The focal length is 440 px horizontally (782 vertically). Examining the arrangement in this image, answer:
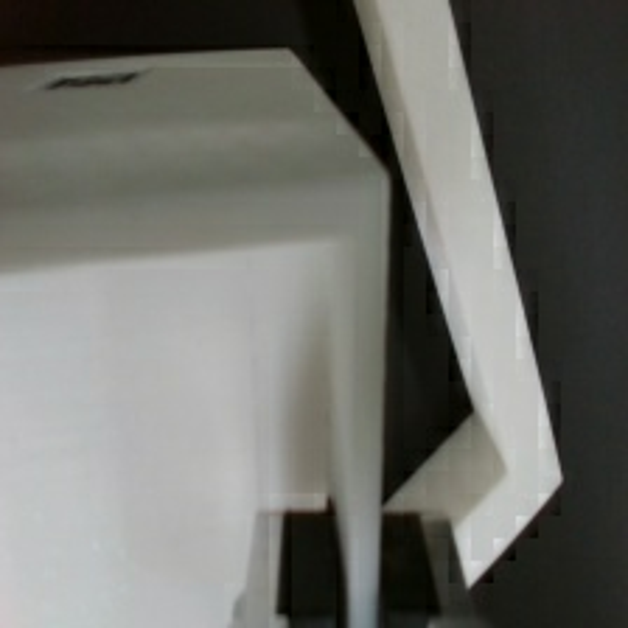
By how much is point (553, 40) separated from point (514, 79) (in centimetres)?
1.8

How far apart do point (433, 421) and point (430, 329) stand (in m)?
0.027

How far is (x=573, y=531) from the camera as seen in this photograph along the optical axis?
233 millimetres

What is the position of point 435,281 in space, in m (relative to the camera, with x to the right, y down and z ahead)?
(0.050, -0.007, 0.190)

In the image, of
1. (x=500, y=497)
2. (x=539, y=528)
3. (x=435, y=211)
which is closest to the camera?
(x=435, y=211)

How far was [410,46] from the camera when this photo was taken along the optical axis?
140 millimetres

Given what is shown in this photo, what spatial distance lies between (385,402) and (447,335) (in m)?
0.032

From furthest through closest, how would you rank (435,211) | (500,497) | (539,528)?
(539,528), (500,497), (435,211)

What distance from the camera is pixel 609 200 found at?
196mm

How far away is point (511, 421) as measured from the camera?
0.177 metres

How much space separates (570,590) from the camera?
24.1cm

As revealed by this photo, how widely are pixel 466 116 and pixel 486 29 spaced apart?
0.039 metres

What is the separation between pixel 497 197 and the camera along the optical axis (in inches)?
7.35

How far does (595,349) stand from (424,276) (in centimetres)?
9.0

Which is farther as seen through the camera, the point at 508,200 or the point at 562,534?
the point at 562,534

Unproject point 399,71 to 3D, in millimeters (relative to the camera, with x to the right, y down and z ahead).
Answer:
(26, -43, 141)

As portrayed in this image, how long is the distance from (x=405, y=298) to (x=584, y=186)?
83 mm

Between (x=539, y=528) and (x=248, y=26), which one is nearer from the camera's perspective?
(x=248, y=26)

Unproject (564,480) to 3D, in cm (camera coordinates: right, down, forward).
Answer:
(12.4, 4.9, 22.5)

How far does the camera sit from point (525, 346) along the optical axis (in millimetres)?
171

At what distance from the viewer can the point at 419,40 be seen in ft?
0.459

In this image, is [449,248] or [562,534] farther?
[562,534]

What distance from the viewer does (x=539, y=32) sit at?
0.175 meters
